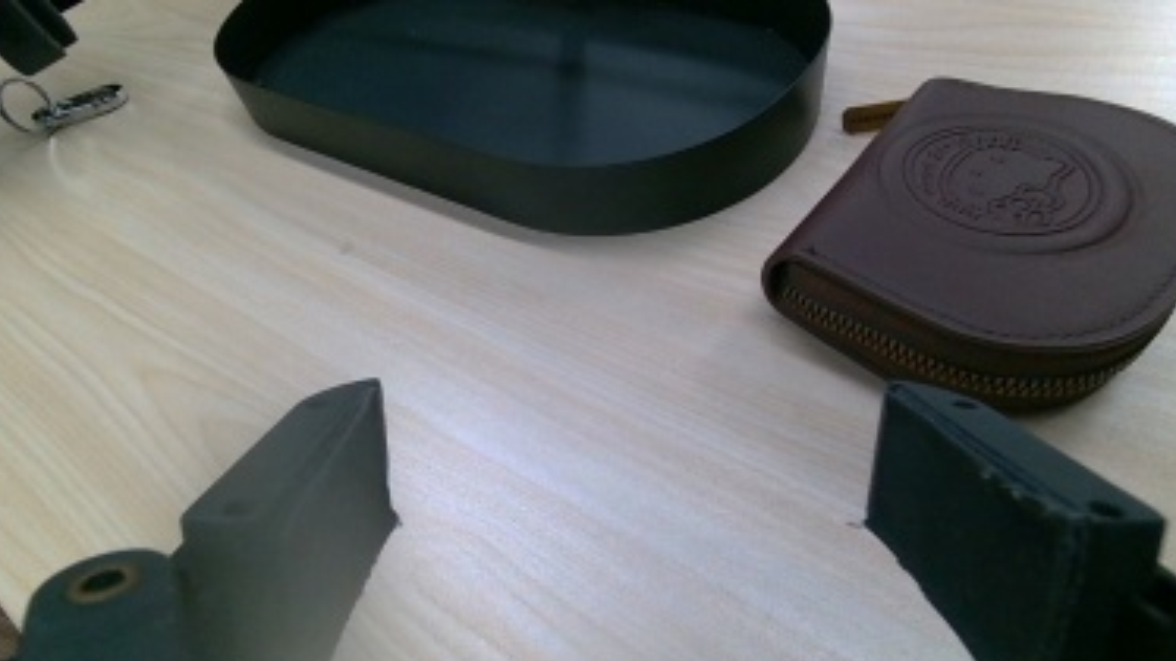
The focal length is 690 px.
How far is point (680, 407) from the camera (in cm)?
18.9
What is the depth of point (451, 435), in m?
0.20
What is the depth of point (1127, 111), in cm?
19.0
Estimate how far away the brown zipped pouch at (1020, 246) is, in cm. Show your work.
True span ≈ 8.6 cm
Edges: (864, 152), (1158, 329)
Span in the image = sqrt((1158 - 864)^2 + (329 - 152)^2) = 343 px
Distance from the camera = focal length * true span / span in the image = 690 * 8.6 / 343 = 17.3 cm
